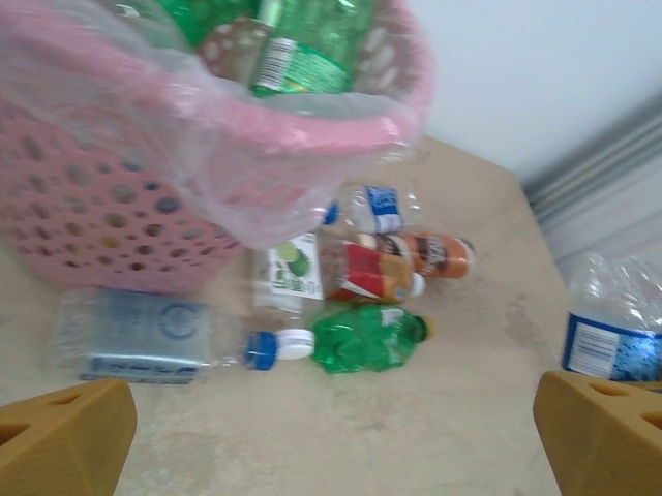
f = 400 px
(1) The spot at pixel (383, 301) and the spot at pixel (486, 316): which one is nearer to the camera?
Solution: the spot at pixel (383, 301)
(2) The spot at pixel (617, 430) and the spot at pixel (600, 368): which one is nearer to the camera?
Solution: the spot at pixel (617, 430)
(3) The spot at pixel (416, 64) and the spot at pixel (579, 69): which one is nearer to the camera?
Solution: the spot at pixel (416, 64)
